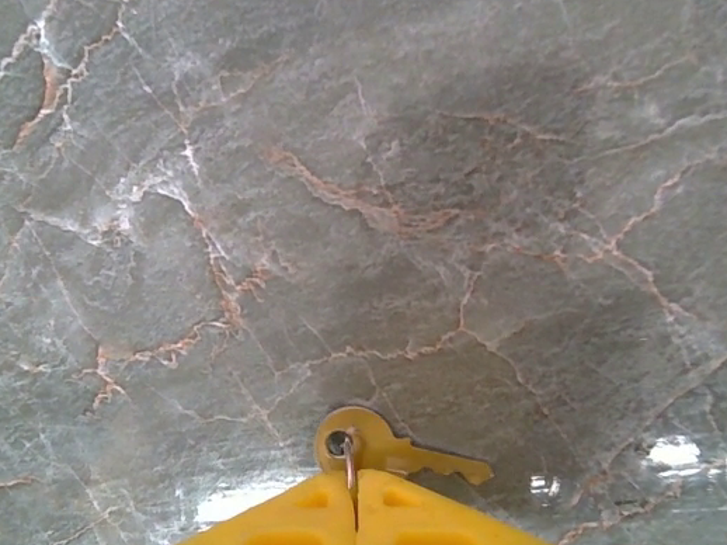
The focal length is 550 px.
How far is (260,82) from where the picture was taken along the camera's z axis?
0.284 feet

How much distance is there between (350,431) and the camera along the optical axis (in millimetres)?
96

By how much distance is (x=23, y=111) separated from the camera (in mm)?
96

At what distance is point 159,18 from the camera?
0.288 ft

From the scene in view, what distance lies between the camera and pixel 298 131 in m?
0.087

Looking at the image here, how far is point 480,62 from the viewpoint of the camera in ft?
0.261

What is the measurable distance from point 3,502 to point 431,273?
0.107 m

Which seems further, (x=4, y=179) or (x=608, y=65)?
(x=4, y=179)

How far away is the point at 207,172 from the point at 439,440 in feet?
0.197

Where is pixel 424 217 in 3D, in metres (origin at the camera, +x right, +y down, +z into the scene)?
(0.009, -0.009, 0.086)

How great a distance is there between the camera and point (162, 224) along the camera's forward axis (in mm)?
95

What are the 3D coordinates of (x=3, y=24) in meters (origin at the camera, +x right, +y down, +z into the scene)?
(-0.061, -0.042, 0.093)

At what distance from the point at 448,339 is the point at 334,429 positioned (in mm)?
27

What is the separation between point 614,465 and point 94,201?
9.9 centimetres

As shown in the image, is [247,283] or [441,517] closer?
[441,517]

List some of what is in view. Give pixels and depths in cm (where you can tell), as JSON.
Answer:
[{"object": "thin wire ring", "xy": [350, 454]}, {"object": "key", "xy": [392, 451], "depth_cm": 9.5}]

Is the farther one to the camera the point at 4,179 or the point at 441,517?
the point at 4,179

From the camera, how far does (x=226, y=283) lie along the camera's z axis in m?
0.095
